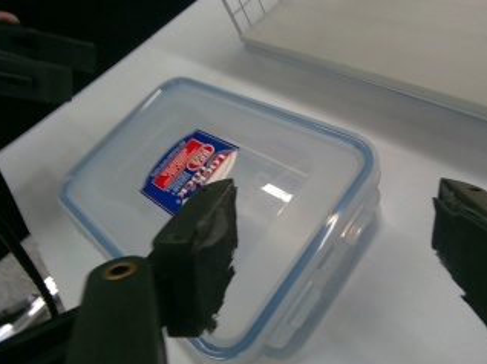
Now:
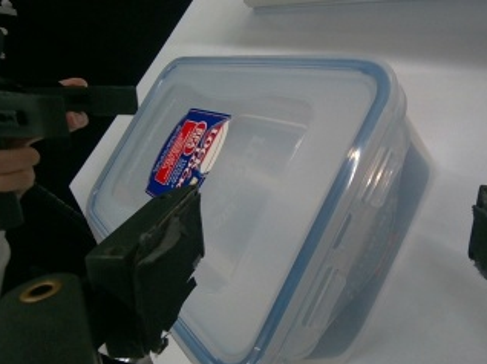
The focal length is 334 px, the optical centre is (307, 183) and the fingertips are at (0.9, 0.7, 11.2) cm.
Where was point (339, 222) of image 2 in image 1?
[325, 250]
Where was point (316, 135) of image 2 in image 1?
[314, 184]
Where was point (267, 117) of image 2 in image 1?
[273, 158]
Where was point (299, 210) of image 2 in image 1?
[294, 237]
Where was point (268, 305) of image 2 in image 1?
[263, 303]
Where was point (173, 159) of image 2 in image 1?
[175, 170]
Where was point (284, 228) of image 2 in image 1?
[281, 248]
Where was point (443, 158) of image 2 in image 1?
[388, 215]
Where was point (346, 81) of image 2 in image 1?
[342, 149]
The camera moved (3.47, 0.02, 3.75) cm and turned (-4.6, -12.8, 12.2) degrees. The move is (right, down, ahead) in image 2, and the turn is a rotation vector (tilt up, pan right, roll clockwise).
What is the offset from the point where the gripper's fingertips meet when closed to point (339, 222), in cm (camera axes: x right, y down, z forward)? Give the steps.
In image 1: (325, 250)
Lens distortion: small
Without the rotation = (325, 250) rotated by (4.6, 12.8, -12.2) degrees = (412, 211)
Shift in x = 412 - 339 = 73 px
Pixels from centre = 412 - 307 = 105 px
Depth = (focal length · move right - pixels from centre · move ahead) / shift = (334 · 3.47 - 105 · 3.75) / 73 = (1158.98 - 393.75) / 73 = 765.23 / 73 = 10.5 cm
Right of the camera = (x - centre x) · depth / focal length = (339 - 307) · 10.5 / 334 = 1.0 cm
Down from the camera = (y - centre y) · depth / focal length = (222 - 183) · 10.5 / 334 = 1.2 cm
From the fingertips = (right, down, depth) - fingertips = (1.0, 1.2, 10.5) - (0.9, 0.7, 11.2) = (0.1, 0.5, -0.7) cm
Would closing now pinch that exact spot? yes
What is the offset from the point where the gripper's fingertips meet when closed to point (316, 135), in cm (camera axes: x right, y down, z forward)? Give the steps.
In image 1: (314, 184)
Lens distortion: small
Without the rotation = (314, 184) rotated by (4.6, 12.8, -12.2) degrees = (387, 147)
Shift in x = 387 - 316 = 71 px
Pixels from centre = 387 - 307 = 80 px
Depth = (focal length · move right - pixels from centre · move ahead) / shift = (334 · 3.47 - 80 · 3.75) / 71 = (1158.98 - 300) / 71 = 858.98 / 71 = 12.1 cm
Right of the camera = (x - centre x) · depth / focal length = (316 - 307) · 12.1 / 334 = 0.3 cm
Down from the camera = (y - centre y) · depth / focal length = (135 - 183) · 12.1 / 334 = -1.7 cm
From the fingertips = (right, down, depth) - fingertips = (0.3, -1.7, 12.1) - (0.9, 0.7, 11.2) = (-0.6, -2.4, 0.9) cm
Would closing now pinch that exact spot? no
